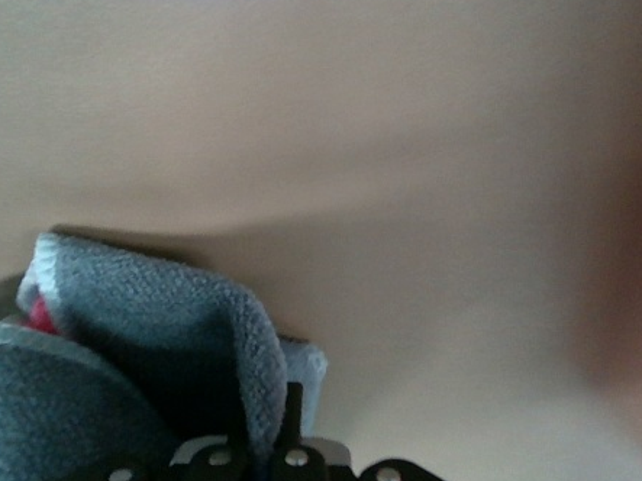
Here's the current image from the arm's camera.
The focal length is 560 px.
### Along the viewing direction, how far away is the point at (365, 393)? A rough figure will do. Tell me briefly.
Its depth is about 21 cm.

### how far away is the point at (326, 449) from the camera in this shot
A rough figure will do. Tell me briefly.
About 14 cm from the camera.

### which is nearer, the point at (142, 346) or the point at (626, 380)
Tell me briefly.
Looks like the point at (142, 346).

### Judge whether the point at (94, 229) lies more than 39 cm away from the camera. True or false?
False

### Where along the depth axis is the point at (44, 415), counting from the camera? A rough figure will do. Tell me briefly.
I'd estimate 14 cm.

